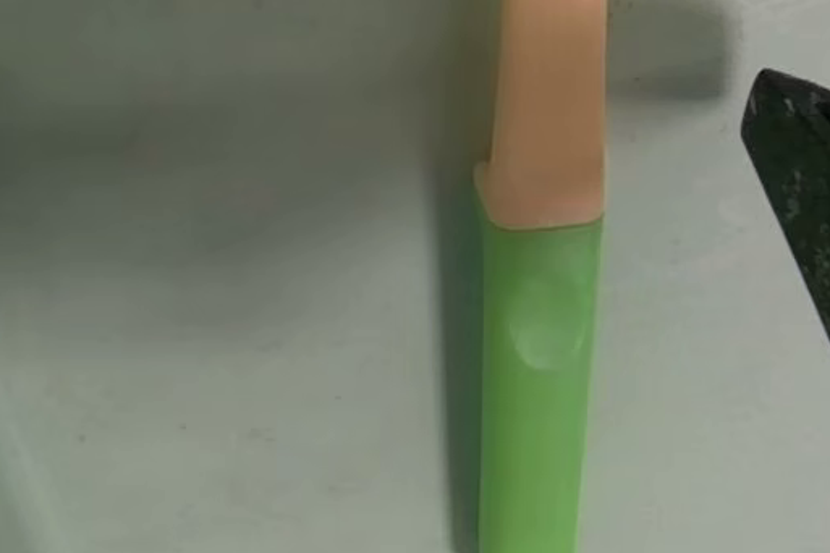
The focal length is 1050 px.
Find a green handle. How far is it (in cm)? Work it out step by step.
Position in the image: (539, 261)
Endpoints: (483, 413), (586, 414)
Size in the image = sqrt((586 - 483)^2 + (414 - 413)^2) = 103 px
True size ≈ 1.3 cm
Depth = focal length * true size / size in the image = 1050 * 1.3 / 103 = 13.3 cm
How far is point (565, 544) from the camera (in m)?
0.14
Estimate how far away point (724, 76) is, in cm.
12.6
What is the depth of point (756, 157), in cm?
12.3
